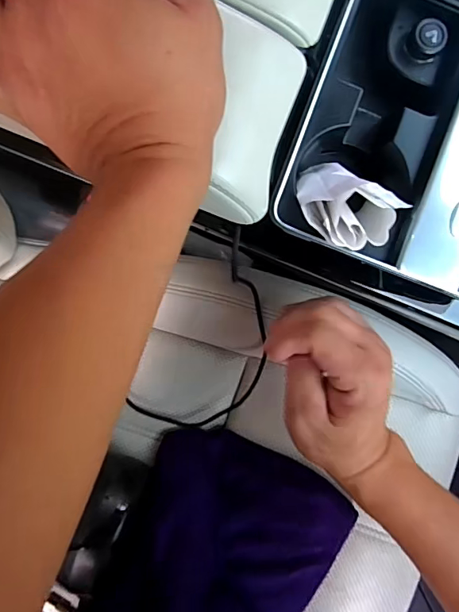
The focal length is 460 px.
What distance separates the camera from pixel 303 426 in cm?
31.7

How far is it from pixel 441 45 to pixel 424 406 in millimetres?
320

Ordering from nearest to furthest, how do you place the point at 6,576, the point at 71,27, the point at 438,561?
the point at 6,576 < the point at 71,27 < the point at 438,561

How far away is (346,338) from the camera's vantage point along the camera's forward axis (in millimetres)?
311

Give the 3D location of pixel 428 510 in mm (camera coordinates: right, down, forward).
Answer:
(136, 138, 323)

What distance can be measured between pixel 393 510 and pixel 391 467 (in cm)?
2.8

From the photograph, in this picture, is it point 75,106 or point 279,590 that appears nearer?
point 75,106

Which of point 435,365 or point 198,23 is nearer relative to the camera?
point 198,23

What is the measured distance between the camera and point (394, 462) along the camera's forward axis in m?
0.344

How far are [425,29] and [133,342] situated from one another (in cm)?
31.9

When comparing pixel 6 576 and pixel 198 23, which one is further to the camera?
pixel 198 23

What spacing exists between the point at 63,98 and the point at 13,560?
18.6cm

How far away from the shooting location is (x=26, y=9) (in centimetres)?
20.6

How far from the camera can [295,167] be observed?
1.038 ft

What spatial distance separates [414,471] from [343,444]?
71mm

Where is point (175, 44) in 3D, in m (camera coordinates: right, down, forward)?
(-0.025, -0.120, 0.205)

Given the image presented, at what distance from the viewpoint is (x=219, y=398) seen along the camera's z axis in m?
0.475

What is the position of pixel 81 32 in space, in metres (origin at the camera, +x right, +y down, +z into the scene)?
(-0.067, -0.123, 0.203)

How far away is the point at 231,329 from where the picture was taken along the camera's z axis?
1.530 ft

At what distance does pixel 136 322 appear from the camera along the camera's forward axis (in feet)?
0.620

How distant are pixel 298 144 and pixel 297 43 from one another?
0.214 feet

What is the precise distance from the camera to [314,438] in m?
0.318

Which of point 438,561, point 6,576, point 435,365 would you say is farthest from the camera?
point 435,365
